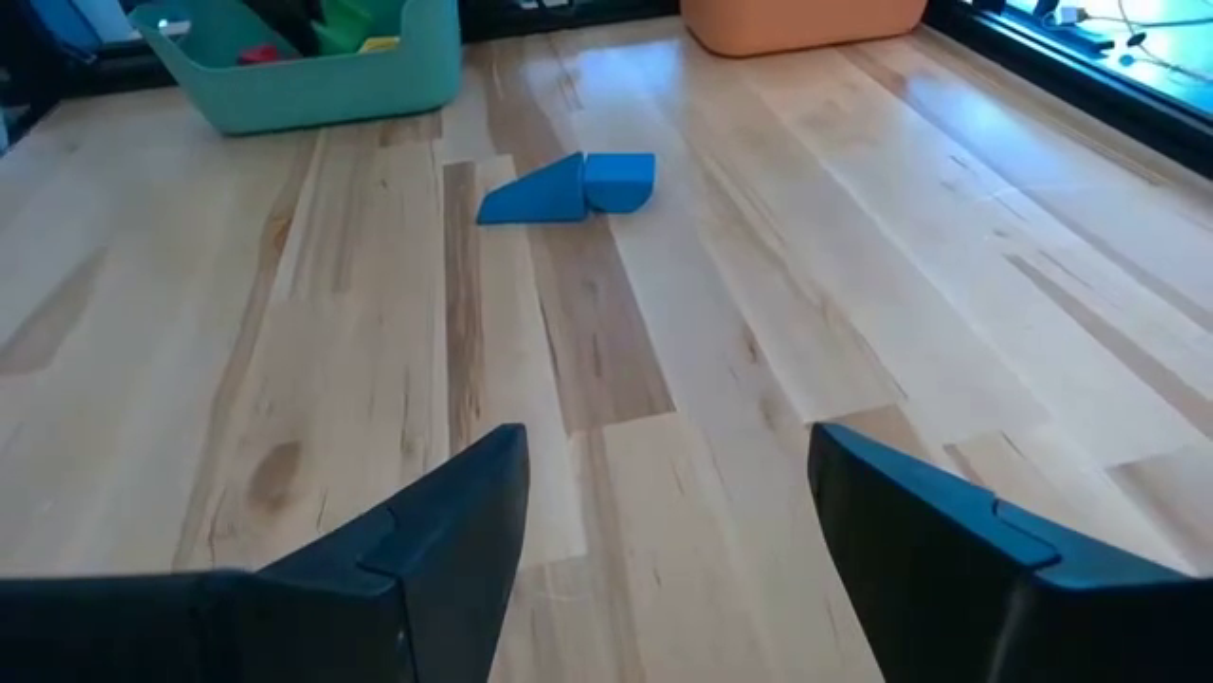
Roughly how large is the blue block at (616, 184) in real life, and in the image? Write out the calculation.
Real size ≈ 3.6 cm
Edge pixels: (584, 184), (652, 184)
Size in the image = 652 − 584 = 68 px
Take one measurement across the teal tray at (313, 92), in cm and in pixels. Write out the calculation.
Real size ≈ 18.5 cm
Edge pixels: (167, 67), (459, 67)
Size in the image = 459 − 167 = 292 px
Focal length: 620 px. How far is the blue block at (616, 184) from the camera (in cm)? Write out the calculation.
Depth = focal length × real size / size in the image = 620 × 3.6 / 68 = 32.8 cm
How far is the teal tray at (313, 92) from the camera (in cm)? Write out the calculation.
Depth = focal length × real size / size in the image = 620 × 18.5 / 292 = 39.3 cm
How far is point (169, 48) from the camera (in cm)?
38.8
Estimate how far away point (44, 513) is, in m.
0.222
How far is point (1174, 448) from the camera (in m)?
0.214
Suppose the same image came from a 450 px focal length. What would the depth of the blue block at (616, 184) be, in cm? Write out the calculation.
Depth = focal length × real size / size in the image = 450 × 3.6 / 68 = 23.8 cm
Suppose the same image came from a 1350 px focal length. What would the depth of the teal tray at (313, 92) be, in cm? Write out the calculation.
Depth = focal length × real size / size in the image = 1350 × 18.5 / 292 = 85.5 cm
